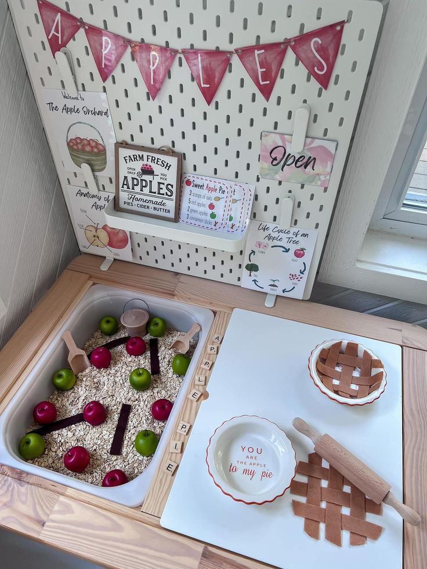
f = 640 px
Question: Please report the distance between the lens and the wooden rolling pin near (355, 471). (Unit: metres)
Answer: Around 1.134 metres.

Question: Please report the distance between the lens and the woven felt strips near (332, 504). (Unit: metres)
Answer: Around 1.129 metres.

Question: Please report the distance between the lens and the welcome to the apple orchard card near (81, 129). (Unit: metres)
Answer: Around 1.331 metres.

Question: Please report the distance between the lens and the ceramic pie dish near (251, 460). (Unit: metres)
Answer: Around 1.189 metres.

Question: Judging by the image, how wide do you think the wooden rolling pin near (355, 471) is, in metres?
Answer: Around 0.040 metres.

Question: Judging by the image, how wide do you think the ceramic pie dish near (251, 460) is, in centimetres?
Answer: Around 17.2 centimetres.

